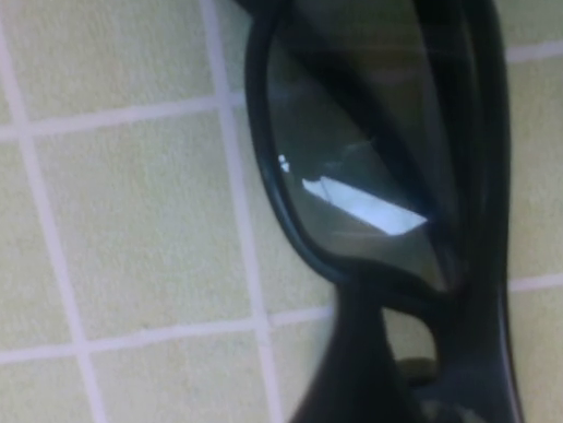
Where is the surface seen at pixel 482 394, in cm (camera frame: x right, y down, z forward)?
(4.5, 4.1, 15.0)

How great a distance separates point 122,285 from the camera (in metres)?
0.15

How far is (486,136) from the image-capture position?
136 mm

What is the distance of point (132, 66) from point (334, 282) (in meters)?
0.06

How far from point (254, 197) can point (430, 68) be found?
0.04 meters

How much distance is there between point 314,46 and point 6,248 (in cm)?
7.9

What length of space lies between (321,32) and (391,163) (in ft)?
0.10

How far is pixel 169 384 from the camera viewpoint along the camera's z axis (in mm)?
154

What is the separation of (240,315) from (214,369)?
0.01m

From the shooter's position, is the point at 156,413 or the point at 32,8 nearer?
the point at 32,8

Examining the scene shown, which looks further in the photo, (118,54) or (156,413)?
(156,413)

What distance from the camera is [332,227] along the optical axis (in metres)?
0.14

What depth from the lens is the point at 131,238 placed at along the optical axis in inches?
5.64

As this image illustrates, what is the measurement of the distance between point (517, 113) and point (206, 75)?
0.212 feet

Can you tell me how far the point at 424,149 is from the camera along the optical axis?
137 millimetres

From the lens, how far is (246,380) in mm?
155

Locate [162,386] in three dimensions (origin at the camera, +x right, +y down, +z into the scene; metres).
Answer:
(-0.028, 0.041, 0.154)

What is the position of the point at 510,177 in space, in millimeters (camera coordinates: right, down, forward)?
(48, -7, 143)

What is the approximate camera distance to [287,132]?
0.14 metres

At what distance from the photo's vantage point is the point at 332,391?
0.07 meters
